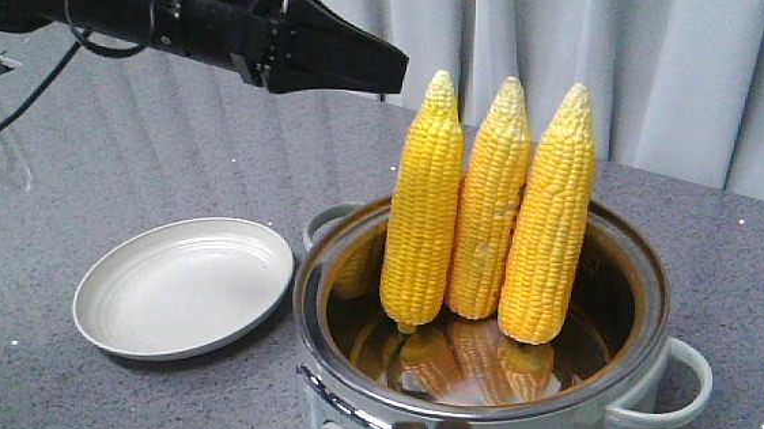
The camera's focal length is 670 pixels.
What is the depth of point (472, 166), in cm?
45.9
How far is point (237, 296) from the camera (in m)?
0.634
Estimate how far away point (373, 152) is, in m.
0.836
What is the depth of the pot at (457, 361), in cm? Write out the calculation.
Physical size ≈ 23.5 cm
Endpoints: (300, 357), (709, 368)
Size in the image = √((709 − 300)² + (368 − 357)²) = 409 px
Depth = focal length × physical size / size in the image = 670 × 23.5 / 409 = 38.5 cm
